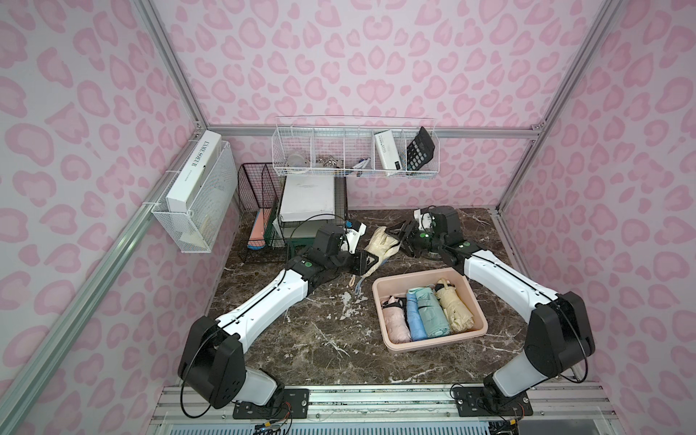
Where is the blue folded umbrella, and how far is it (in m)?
(418, 332), 0.793 m
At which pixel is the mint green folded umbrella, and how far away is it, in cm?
(434, 322), 76.8 cm
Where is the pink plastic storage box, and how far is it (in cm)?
(422, 308), 82.1 cm
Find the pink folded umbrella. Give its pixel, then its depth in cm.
(398, 326), 81.6 cm
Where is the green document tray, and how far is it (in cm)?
(306, 231), 62.6 cm
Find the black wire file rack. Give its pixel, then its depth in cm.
(269, 228), 107.6 cm
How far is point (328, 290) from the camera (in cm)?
97.7
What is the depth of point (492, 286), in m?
0.559
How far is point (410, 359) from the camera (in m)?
0.826
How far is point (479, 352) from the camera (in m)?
0.837
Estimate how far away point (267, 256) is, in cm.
106.4
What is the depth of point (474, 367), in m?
0.813
